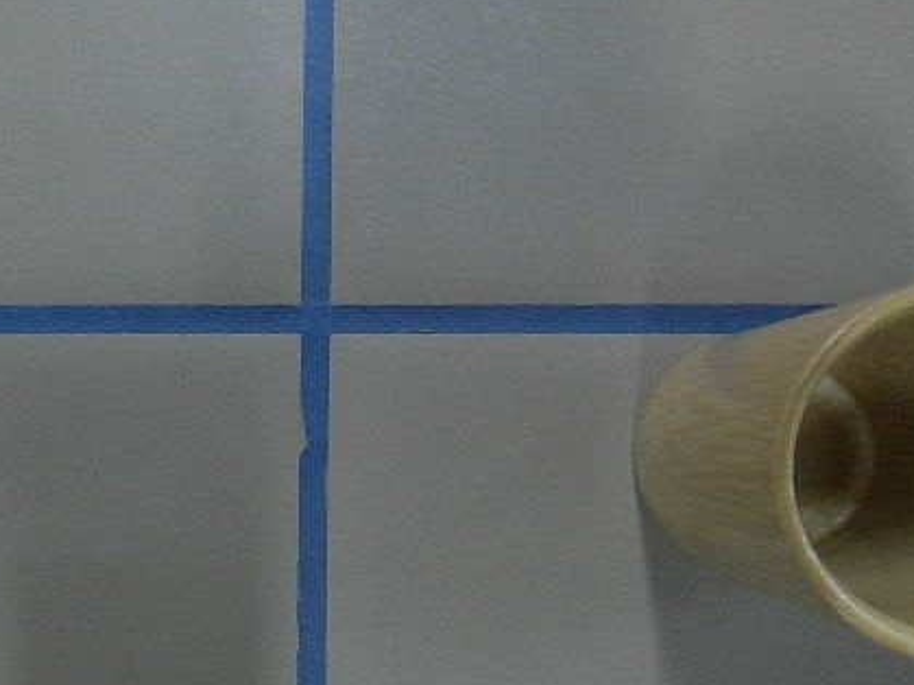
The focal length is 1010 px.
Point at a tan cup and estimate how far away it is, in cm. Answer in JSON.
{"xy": [845, 454], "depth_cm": 33.2}
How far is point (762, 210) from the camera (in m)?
0.344
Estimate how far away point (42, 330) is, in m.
0.353
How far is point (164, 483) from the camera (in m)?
0.350
